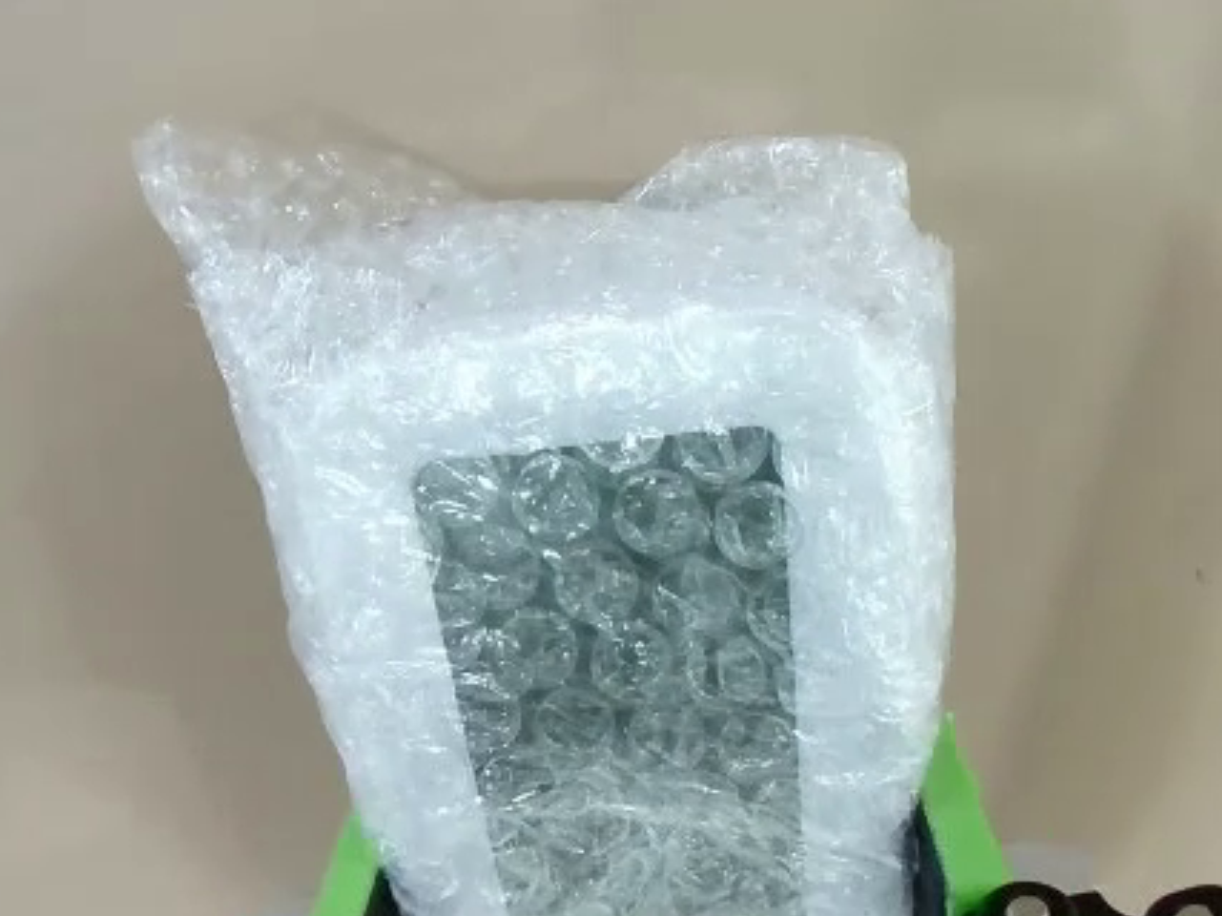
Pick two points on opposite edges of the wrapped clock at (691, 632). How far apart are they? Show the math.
True span ≈ 7.3 cm
Edges: (293, 632), (945, 632)
Span in pixels = 945 - 293 = 652 px
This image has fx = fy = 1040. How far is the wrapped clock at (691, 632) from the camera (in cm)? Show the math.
Distance from the camera = focal length * true span / span in pixels = 1040 * 7.3 / 652 = 11.6 cm
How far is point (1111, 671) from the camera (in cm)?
17.6
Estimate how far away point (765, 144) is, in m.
0.143
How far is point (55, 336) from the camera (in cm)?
16.0
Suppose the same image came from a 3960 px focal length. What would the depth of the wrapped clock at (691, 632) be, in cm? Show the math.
Distance from the camera = focal length * true span / span in pixels = 3960 * 7.3 / 652 = 44.3 cm
